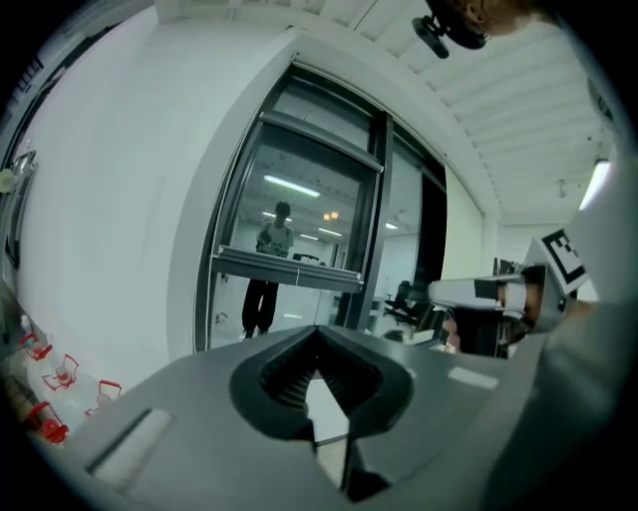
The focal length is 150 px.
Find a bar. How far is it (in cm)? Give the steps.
Location: (290, 270)
Endpoints: (284, 283), (288, 258)
Size in pixels = sqrt((288 - 284)^2 + (283 - 258)^2) = 25 px
True size: about 11.4 cm
Depth = focal length * true size / size in pixels = 150 * 11.4 / 25 = 68.4 cm
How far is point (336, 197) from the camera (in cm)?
82.5
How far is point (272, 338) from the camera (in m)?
0.08
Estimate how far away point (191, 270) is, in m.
0.44
